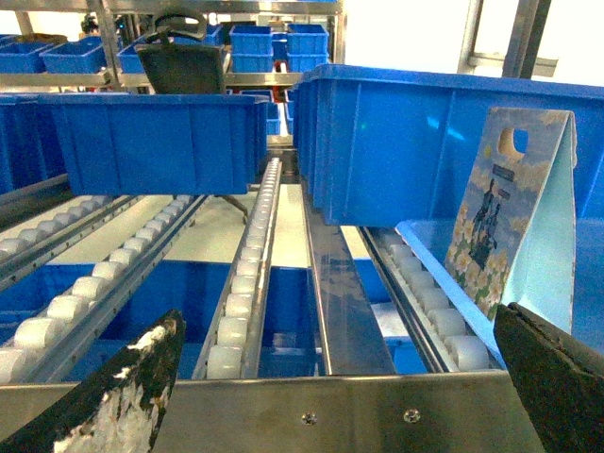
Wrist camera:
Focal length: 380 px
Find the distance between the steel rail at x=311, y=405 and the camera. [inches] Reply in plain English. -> The steel rail at x=311, y=405 appears at a camera distance of 7.7 in.
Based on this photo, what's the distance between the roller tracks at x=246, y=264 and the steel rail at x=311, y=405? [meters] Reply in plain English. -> Straight-line distance, the roller tracks at x=246, y=264 to the steel rail at x=311, y=405: 0.227 m.
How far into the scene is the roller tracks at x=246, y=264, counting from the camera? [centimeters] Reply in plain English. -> From the lens, the roller tracks at x=246, y=264 is about 40.4 cm away.
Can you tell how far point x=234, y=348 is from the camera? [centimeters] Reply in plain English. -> The distance between the lens and point x=234, y=348 is 27.7 cm.
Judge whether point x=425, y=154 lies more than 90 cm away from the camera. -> no
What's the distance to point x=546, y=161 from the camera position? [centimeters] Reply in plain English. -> The distance between the lens and point x=546, y=161 is 23.2 cm.
